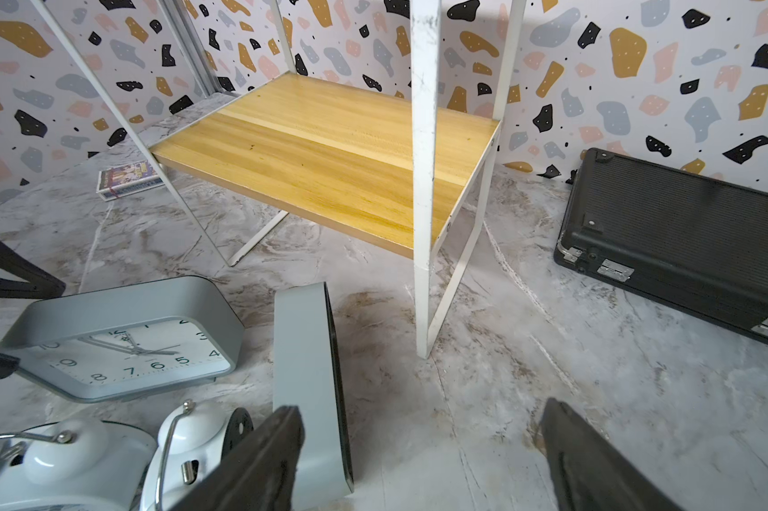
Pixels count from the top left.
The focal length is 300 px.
Should the operator aim the camera further right or left to frame the black case @ (729, 252) in the middle?
(A) right
(B) left
Answer: (A) right
In a 1x2 grid whose cells are indexed by decreasing x, which cell contains the clock @ (126, 341), column 1 or column 0?
(A) column 1
(B) column 0
Answer: (A) column 1
Which vertical line of a 3x3 composition grid lies farther from the black case @ (729, 252): left or right?
(A) right
(B) left
Answer: (B) left
